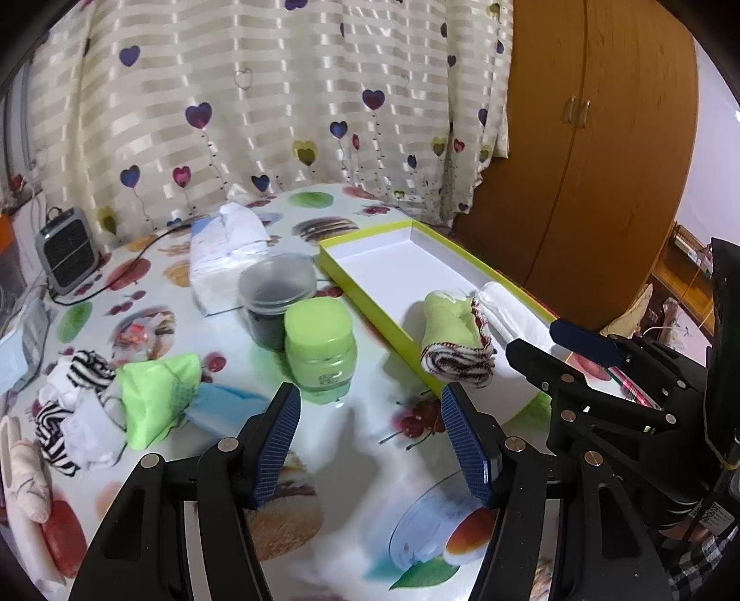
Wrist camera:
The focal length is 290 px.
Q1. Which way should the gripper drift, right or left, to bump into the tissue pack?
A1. left

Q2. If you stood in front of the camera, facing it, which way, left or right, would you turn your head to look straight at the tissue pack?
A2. right

